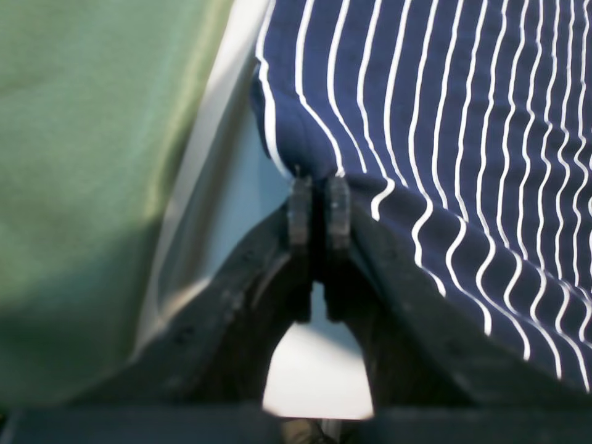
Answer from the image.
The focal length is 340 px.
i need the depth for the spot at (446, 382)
about 5.1 centimetres

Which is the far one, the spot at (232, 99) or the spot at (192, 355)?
the spot at (232, 99)

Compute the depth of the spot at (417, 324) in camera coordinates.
about 6.0 centimetres

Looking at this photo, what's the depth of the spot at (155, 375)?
about 5.6 centimetres

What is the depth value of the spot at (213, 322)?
about 6.5 centimetres

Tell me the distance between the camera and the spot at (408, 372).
about 6.2 centimetres

